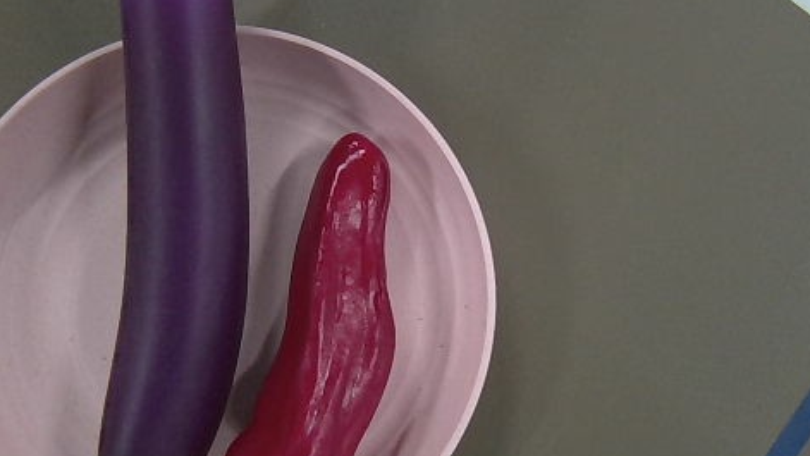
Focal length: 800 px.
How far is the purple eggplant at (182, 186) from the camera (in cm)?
25.5
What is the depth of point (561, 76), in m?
0.32
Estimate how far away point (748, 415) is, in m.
0.31
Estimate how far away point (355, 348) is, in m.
0.27
